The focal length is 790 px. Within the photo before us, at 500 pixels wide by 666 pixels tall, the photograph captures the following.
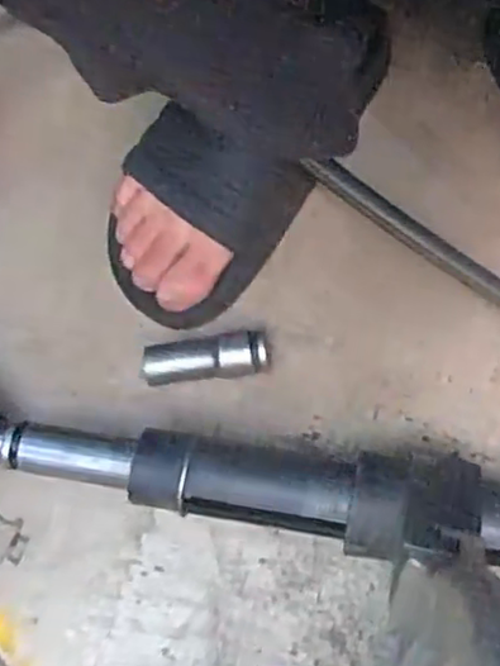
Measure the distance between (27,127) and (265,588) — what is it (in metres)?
0.36

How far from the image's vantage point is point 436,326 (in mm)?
517

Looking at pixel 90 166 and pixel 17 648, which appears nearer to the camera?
pixel 17 648

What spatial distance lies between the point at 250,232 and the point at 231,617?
23.8cm

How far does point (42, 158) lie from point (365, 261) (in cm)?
24.3

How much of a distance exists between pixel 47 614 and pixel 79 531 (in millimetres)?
51

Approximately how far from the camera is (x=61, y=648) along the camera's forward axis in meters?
0.47

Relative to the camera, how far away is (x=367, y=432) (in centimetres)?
49.7

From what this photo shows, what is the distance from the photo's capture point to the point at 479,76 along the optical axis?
0.56 metres

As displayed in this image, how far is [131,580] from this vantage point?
1.587 feet

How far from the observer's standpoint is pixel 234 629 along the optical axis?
46.8cm

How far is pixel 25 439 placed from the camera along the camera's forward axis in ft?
1.54

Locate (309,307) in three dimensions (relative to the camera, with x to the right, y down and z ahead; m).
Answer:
(0.042, -0.017, 0.532)

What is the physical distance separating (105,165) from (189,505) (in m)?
0.28

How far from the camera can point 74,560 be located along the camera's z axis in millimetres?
496

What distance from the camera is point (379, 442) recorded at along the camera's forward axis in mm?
495

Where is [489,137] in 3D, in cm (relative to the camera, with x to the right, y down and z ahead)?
(17.5, -14.2, 55.6)

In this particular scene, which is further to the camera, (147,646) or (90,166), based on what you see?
(90,166)

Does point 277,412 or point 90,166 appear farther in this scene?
point 90,166

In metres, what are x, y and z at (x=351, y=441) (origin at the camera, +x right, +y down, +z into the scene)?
(0.066, 0.070, 0.497)

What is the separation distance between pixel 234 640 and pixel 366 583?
0.277 feet
